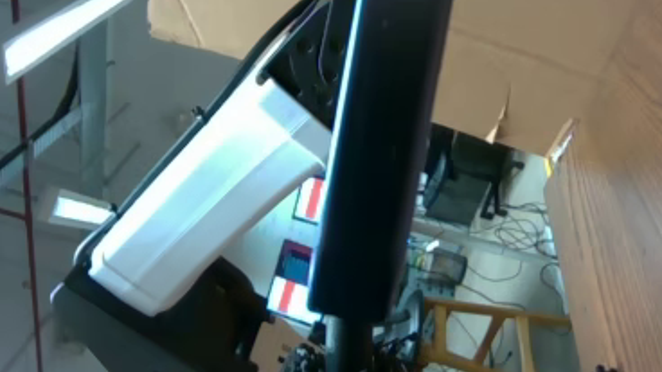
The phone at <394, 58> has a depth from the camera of 7.1 centimeters.
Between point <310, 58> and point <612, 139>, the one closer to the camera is point <310, 58>.
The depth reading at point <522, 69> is 87.0 centimeters.
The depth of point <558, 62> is 84.9 centimeters.
